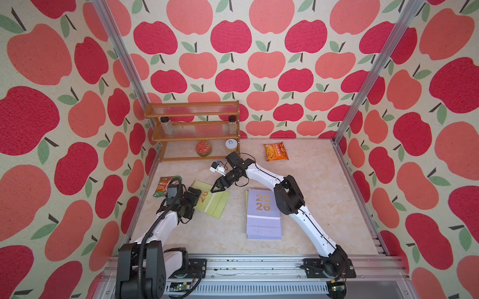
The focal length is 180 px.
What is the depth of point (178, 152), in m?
1.163
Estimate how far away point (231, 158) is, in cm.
88.7
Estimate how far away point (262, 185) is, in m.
0.759
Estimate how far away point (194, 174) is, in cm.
107.7
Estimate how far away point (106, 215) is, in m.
0.759
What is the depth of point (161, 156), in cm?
112.6
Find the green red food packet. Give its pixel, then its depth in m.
(164, 181), 1.002 m
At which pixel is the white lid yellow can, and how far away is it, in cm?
(231, 144), 111.7 cm
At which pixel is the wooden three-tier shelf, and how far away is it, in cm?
(201, 129), 119.4 cm
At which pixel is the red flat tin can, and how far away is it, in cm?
(203, 148), 112.0 cm
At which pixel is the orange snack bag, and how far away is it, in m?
(272, 150), 1.116 m
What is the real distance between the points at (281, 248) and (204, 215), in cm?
38.8
